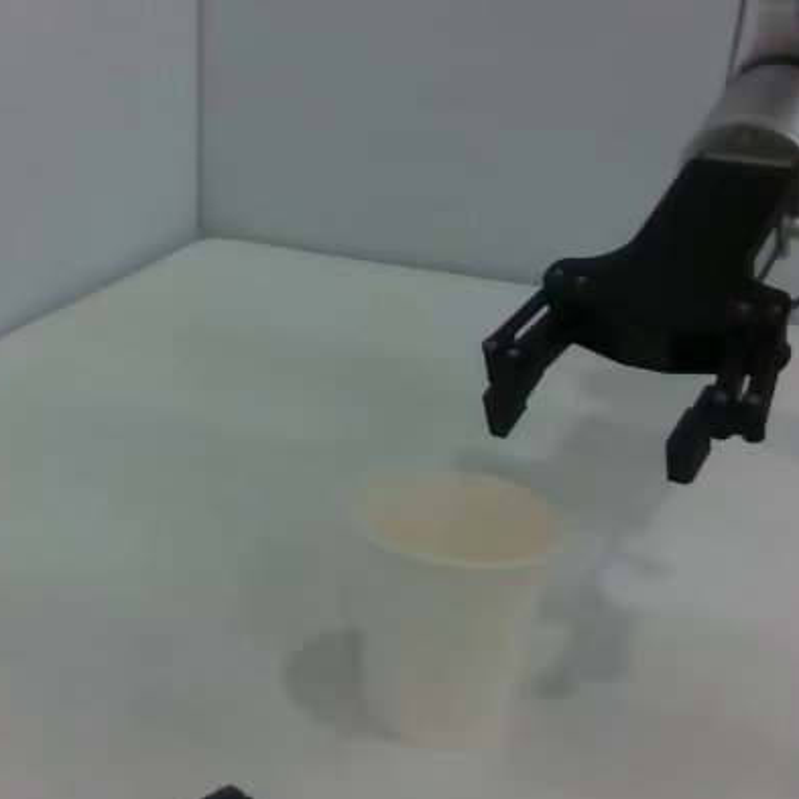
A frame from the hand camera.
Test: the white paper cup width greater than 0.04 meters? -> yep
How long is the white paper cup in reality? Round it. Answer in a sentence. -> Tip to tip, the white paper cup measures about 0.10 meters.
Where along the depth axis is the white paper cup, counting from the camera? Round it. Answer in a sentence. -> The white paper cup appears at a camera distance of 0.42 meters.
